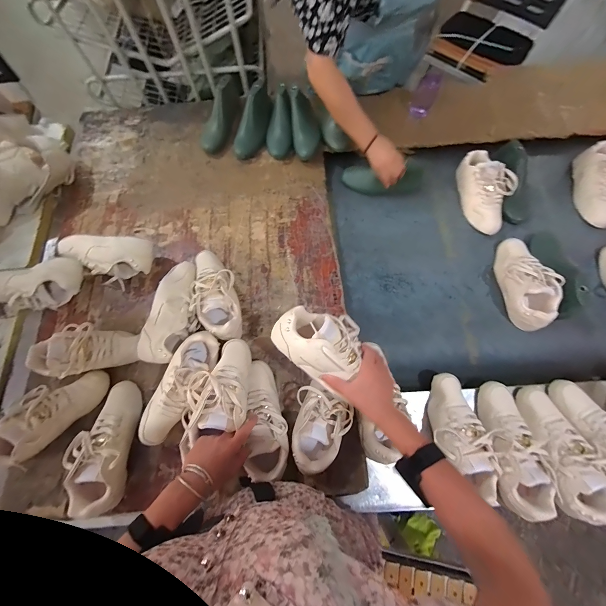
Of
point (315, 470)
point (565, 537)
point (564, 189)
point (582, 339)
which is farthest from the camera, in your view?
point (565, 537)

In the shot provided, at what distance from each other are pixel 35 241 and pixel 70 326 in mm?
370

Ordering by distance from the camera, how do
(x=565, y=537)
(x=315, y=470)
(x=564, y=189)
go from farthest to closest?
1. (x=565, y=537)
2. (x=564, y=189)
3. (x=315, y=470)

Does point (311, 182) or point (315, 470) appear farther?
point (311, 182)

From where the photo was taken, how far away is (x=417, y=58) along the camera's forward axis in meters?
0.89

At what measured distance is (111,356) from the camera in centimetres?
65.1

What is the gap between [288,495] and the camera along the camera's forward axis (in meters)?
0.44

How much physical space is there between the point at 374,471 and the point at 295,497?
0.906ft

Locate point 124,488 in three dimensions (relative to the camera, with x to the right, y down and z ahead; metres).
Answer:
(-0.383, 0.396, 0.589)

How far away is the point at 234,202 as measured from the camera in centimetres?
85.5

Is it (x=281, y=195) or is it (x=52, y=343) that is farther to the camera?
(x=281, y=195)

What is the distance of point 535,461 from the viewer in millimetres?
576

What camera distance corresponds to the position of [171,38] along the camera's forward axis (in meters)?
0.90

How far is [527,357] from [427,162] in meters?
0.67

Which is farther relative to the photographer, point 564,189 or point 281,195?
point 564,189

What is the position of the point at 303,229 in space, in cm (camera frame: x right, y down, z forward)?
(0.2, -21.8, 82.0)

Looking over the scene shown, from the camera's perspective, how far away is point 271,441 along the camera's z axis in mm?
554

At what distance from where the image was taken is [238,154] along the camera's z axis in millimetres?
889

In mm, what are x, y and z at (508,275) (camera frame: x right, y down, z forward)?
(555, -75, 743)

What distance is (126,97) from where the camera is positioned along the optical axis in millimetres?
1151

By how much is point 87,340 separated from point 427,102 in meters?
1.21

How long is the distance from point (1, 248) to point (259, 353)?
0.83m

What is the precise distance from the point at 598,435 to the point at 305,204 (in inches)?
35.19
